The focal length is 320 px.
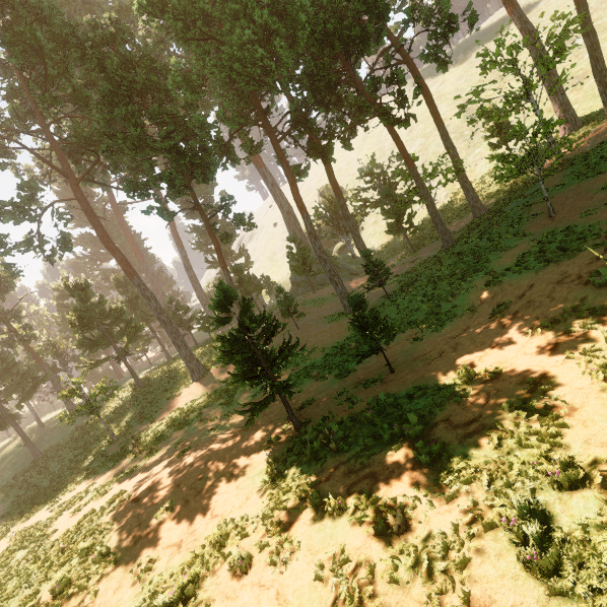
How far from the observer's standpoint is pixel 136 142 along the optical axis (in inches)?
884

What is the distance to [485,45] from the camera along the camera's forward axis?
5780 centimetres

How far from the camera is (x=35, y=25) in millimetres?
23293

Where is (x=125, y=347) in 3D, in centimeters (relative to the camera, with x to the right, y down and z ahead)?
(-1585, 397, 2942)

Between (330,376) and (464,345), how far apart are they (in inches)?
264

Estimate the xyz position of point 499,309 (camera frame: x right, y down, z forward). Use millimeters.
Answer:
(8151, 244, 13231)

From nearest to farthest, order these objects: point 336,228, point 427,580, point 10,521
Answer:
point 427,580
point 10,521
point 336,228

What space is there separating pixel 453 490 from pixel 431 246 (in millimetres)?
23676

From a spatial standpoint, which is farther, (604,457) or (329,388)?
(329,388)

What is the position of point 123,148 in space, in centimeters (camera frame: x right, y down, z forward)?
(-1162, -1000, 2139)

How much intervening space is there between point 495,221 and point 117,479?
26.0 m

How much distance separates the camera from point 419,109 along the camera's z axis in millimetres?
56800

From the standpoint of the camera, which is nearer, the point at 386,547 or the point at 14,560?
the point at 386,547

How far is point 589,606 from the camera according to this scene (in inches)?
158

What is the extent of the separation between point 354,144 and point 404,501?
74320 mm

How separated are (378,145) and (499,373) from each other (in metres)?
59.3

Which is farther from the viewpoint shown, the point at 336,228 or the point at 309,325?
the point at 336,228

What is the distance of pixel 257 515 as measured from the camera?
29.4 feet

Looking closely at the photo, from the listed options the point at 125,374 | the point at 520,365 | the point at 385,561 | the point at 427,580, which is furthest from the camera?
the point at 125,374

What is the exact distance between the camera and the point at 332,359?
725 inches

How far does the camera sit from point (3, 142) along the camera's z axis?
24216 mm

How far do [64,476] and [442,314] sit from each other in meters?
26.9

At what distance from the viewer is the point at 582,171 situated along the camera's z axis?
1868cm
